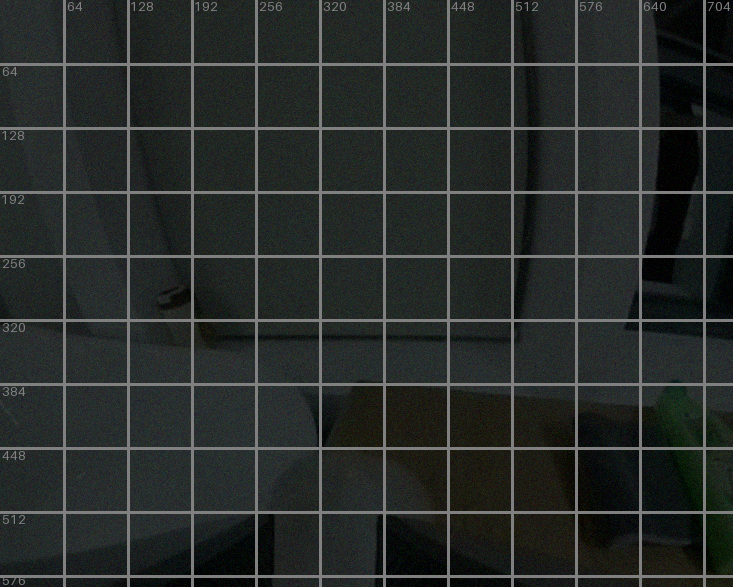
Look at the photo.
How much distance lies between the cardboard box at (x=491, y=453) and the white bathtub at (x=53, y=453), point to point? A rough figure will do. 105 centimeters
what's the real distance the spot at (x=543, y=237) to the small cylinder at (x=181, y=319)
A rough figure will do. 75 centimeters
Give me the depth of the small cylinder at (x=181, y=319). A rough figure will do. 64 centimeters
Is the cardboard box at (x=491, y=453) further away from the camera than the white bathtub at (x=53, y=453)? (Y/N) N
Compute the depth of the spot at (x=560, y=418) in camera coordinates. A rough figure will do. 31 centimeters
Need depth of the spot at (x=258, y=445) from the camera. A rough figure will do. 46 centimeters
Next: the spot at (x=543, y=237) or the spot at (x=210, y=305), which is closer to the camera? the spot at (x=543, y=237)
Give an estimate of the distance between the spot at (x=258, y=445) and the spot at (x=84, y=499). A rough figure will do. 58 centimeters
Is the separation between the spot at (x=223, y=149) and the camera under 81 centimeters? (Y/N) Y
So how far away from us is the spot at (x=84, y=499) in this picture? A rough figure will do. 49 centimeters
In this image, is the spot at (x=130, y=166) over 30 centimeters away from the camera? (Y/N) Y
